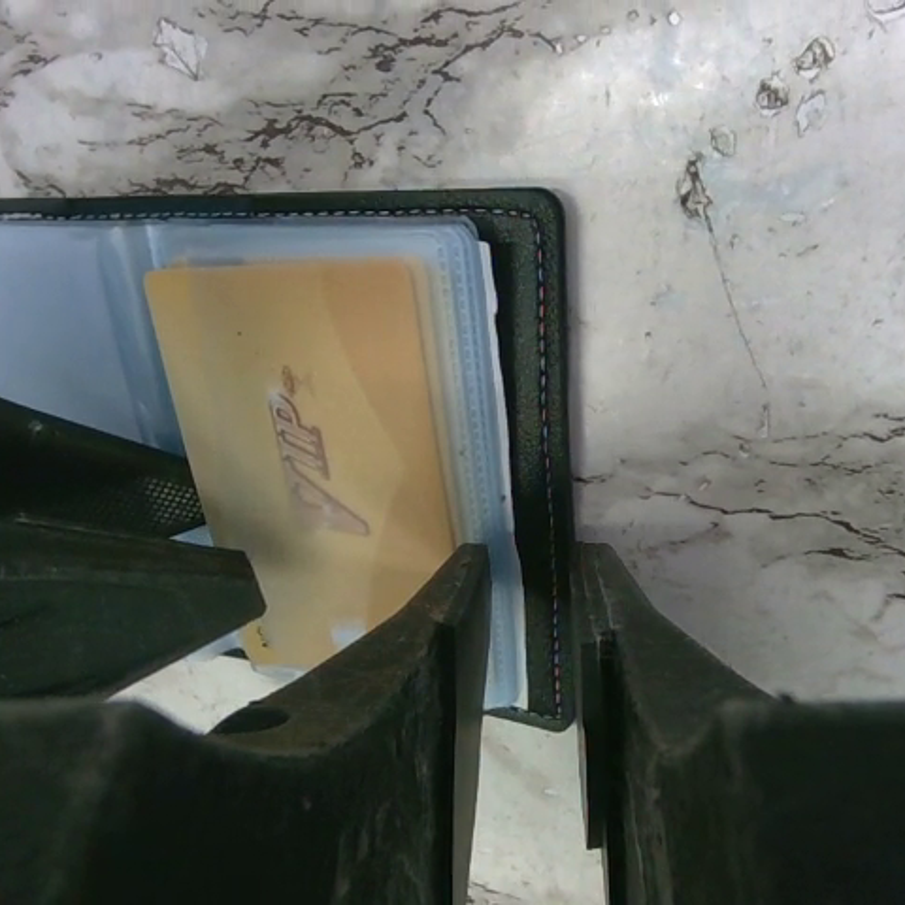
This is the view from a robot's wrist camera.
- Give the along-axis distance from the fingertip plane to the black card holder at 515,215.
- Projected onto the approach axis, the distance from the fingertips to the black card holder at 515,215 comes to 34 mm.
